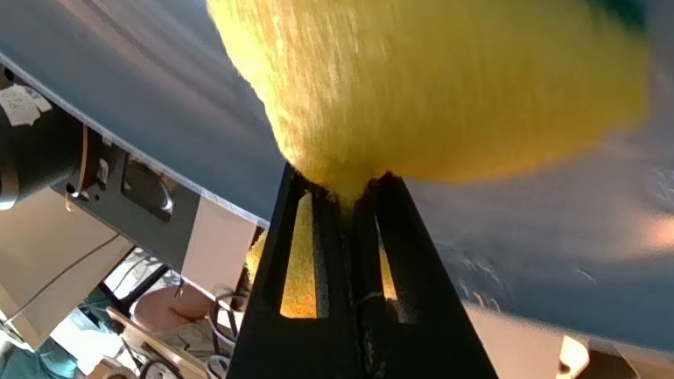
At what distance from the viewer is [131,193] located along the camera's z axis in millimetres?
460

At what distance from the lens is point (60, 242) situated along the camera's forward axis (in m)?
1.48

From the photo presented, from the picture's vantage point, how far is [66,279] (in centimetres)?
148.2

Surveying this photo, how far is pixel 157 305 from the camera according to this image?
1.96m

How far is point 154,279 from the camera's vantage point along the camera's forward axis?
6.779ft

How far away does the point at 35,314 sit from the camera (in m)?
1.42

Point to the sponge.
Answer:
(412, 49)

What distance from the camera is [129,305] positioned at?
1.90m
